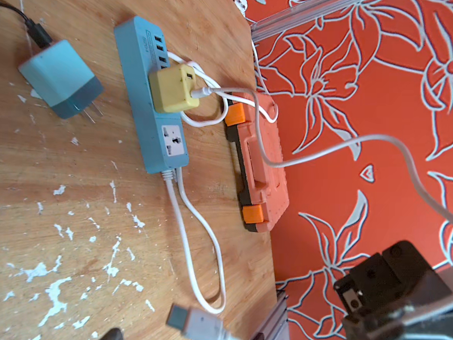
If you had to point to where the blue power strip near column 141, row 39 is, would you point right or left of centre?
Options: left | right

left

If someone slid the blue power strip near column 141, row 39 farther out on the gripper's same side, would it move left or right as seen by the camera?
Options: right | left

left

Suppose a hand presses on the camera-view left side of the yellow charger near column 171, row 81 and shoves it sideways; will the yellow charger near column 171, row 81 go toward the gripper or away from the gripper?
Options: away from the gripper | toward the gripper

toward the gripper

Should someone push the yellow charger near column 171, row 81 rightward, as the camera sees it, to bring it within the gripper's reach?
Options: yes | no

yes

